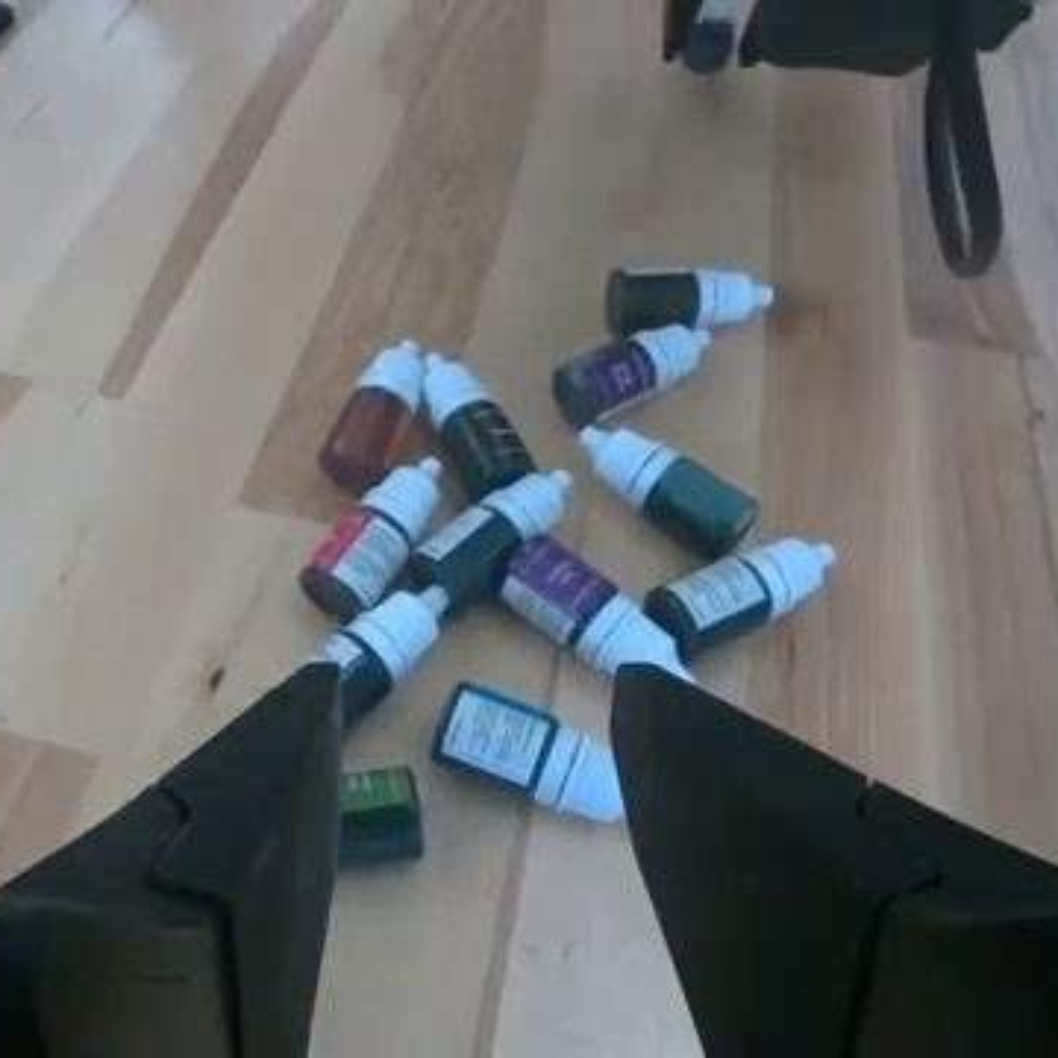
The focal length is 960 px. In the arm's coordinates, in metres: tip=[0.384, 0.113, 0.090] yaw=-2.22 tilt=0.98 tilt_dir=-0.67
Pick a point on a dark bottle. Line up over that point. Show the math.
Dark bottle: pixel (486, 454)
Going straight down, the gripper lands at: (419, 923)
Gap right in the image ≈ 0.017 m
Gap up in the image ≈ 0.108 m
Image right, in the arm's axes = (cos(yaw), sin(yaw)) = (cos(-2.22), sin(-2.22)) = (-0.605, -0.797)
Image up, in the arm's axes = (-sin(yaw), cos(yaw)) = (0.797, -0.605)
Move = gap right × image right + gap up × image up = 0.017 × (-0.605, -0.797) + 0.108 × (0.797, -0.605) = (0.076, -0.079) m
New position = tip + move = (0.384, 0.113) + (0.076, -0.079) = (0.460, 0.034) m
Distance to move = √(0.076² + (-0.079)²) = 0.110 m
Lined up to begin with (within 0.02 m)? 0.110 ≥ 0.02, so no
